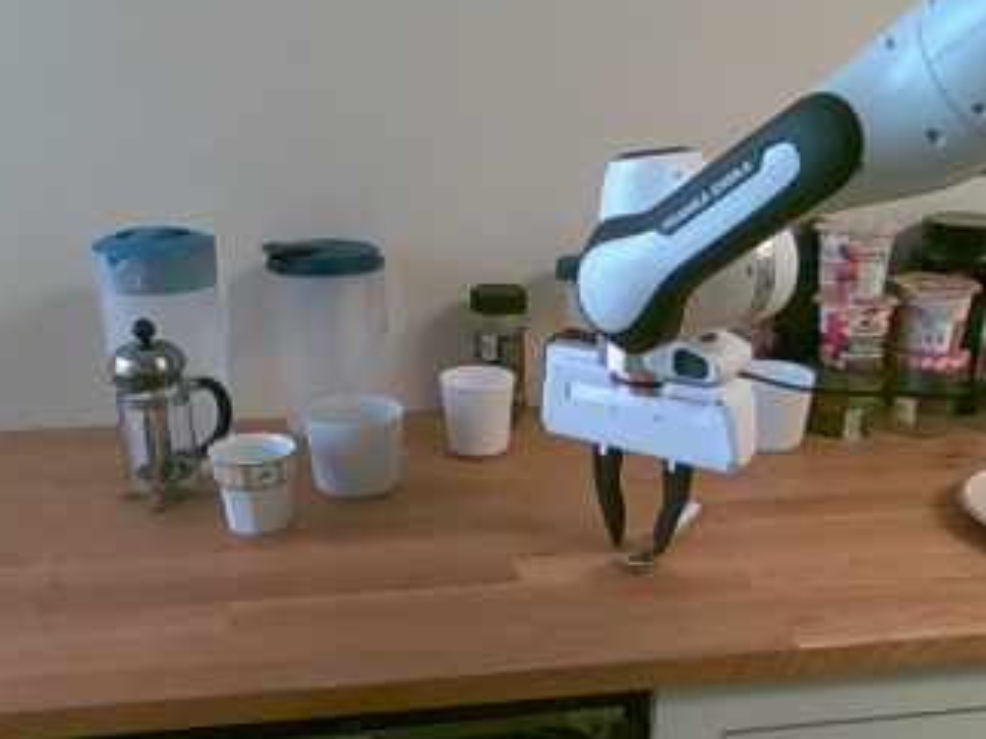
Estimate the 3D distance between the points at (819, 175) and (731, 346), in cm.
27.4
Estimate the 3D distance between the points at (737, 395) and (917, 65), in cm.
33.7
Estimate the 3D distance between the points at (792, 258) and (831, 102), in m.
0.192
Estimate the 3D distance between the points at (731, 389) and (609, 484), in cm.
16.0
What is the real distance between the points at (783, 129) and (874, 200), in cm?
7.3
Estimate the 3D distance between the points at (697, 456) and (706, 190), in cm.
28.4
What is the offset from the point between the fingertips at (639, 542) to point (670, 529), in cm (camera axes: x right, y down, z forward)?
2.3, -1.1, -4.0
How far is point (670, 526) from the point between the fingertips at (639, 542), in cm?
4.9
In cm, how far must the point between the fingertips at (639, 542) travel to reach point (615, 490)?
5.4
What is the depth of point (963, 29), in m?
0.675
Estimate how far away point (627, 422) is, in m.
1.065
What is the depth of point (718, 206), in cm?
79.3
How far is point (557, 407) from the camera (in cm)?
110.6
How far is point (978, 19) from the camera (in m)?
0.667
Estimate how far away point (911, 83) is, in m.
0.709
